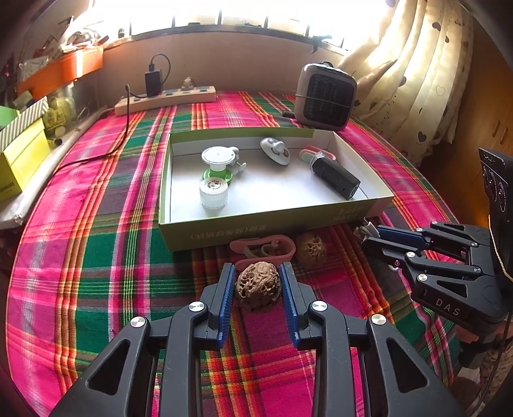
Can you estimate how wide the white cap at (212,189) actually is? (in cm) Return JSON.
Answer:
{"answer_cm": 2.5}
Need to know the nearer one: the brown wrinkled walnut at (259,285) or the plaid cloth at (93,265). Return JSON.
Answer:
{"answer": "brown wrinkled walnut"}
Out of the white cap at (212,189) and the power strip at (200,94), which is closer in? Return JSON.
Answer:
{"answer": "white cap"}
